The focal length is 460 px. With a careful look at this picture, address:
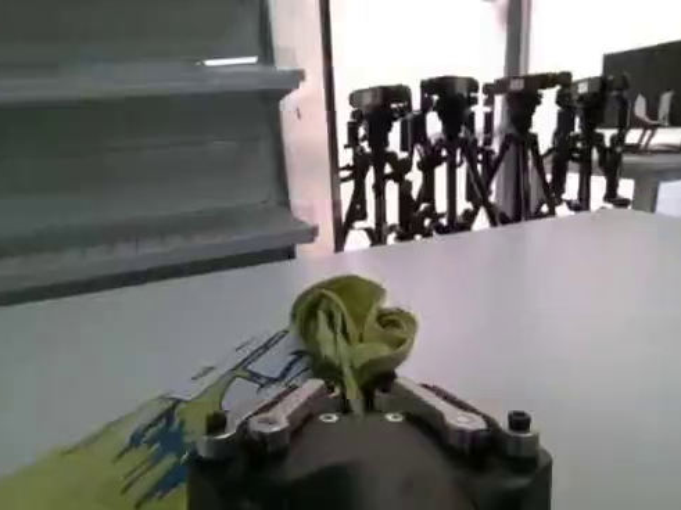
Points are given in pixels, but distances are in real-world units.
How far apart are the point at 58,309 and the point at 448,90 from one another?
1174mm

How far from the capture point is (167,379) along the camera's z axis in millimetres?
353

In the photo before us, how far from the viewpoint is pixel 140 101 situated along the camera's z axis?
4.003 feet

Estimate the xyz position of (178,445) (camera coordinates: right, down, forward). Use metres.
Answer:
(-0.095, 0.111, 0.261)

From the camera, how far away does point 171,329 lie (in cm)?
44.5

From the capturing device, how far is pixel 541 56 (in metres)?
1.952

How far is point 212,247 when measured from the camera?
1040 mm

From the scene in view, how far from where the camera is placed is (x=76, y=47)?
1.166 meters

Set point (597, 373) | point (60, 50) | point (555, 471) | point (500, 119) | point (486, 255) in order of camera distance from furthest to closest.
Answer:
point (500, 119) → point (60, 50) → point (486, 255) → point (597, 373) → point (555, 471)

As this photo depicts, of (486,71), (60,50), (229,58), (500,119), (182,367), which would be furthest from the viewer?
(486,71)

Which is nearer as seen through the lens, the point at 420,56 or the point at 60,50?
the point at 60,50

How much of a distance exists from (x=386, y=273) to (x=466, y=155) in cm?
99.3

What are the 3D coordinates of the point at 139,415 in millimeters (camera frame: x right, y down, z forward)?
(-131, 105, 292)

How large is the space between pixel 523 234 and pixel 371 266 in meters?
0.269

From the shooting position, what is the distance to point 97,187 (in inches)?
48.37

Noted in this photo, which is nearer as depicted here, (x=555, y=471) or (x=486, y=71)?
(x=555, y=471)

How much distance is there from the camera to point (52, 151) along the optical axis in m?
1.171

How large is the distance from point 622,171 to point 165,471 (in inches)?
70.34

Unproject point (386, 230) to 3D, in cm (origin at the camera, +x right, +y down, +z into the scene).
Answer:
(12.7, -6.7, 129.2)

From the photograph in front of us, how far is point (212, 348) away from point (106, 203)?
1.028 metres

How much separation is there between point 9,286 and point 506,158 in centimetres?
151.1

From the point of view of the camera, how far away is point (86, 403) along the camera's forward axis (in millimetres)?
325

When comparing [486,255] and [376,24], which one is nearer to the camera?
[486,255]
